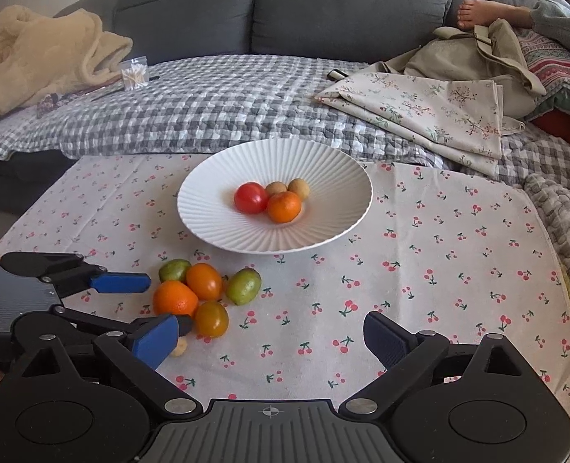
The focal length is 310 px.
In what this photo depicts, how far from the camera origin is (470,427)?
0.043 m

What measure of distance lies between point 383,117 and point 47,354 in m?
0.477

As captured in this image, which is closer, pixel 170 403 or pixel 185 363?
pixel 170 403

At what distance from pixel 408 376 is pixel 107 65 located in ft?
3.943

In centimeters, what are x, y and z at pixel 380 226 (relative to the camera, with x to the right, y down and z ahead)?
(10.8, -0.6, 33.8)

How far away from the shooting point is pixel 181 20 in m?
0.824

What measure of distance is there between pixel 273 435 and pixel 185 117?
522mm

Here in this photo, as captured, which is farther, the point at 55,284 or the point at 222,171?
the point at 222,171

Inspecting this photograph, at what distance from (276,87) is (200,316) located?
17.92 inches

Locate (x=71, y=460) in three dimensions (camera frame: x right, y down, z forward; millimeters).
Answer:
(-36, 39, 32)

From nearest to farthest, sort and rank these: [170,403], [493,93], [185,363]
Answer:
[170,403] < [185,363] < [493,93]

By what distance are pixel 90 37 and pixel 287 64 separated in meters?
0.784

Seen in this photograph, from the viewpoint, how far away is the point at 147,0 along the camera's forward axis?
0.829 m

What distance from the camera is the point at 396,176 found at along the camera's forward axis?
0.379 metres

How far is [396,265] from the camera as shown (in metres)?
0.295

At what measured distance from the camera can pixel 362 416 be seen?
0.175 ft

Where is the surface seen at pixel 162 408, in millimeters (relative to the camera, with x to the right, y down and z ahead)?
(-25, 37, 53)

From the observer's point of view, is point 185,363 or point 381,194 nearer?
point 185,363

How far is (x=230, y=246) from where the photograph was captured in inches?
10.59

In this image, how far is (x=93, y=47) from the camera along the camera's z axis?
799 millimetres

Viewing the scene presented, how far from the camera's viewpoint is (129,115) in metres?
0.511

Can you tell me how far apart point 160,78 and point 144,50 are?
1.176 ft

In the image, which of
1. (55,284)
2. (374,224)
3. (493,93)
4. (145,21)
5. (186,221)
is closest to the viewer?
(55,284)
